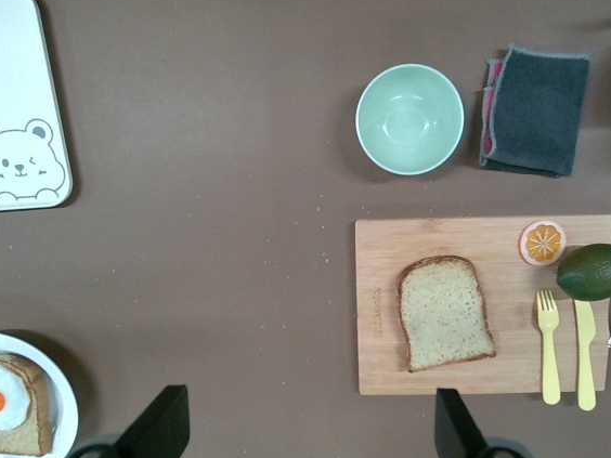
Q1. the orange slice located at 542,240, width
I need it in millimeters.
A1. 57 millimeters

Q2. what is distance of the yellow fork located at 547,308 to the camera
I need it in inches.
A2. 21 inches

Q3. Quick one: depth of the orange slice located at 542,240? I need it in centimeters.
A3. 52 centimeters

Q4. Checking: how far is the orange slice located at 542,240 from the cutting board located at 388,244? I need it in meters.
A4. 0.19 meters

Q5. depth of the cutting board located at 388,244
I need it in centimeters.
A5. 53 centimeters

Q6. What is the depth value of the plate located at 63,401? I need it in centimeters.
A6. 57 centimeters

